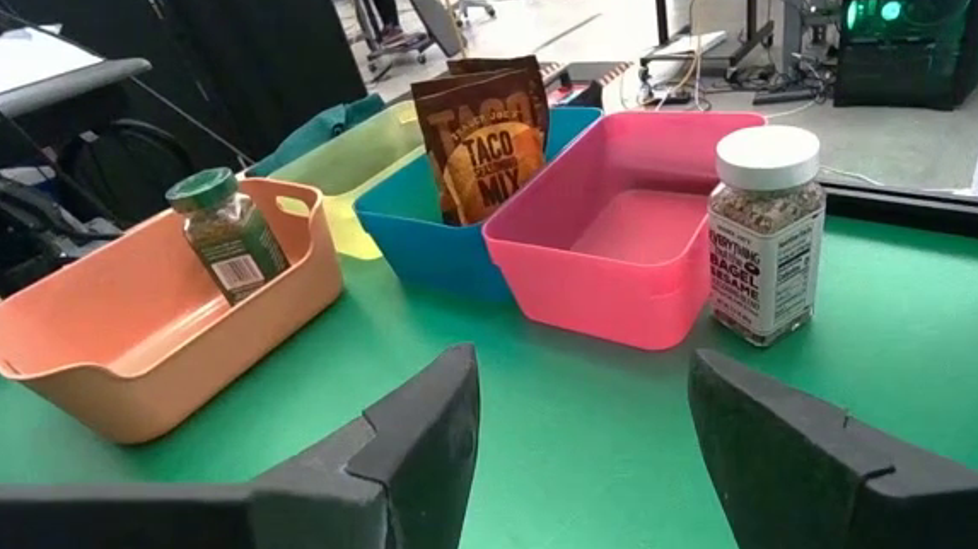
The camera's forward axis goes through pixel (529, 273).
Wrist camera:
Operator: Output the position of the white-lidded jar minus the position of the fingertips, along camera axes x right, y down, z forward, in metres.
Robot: 0.094, -0.050, 0.147
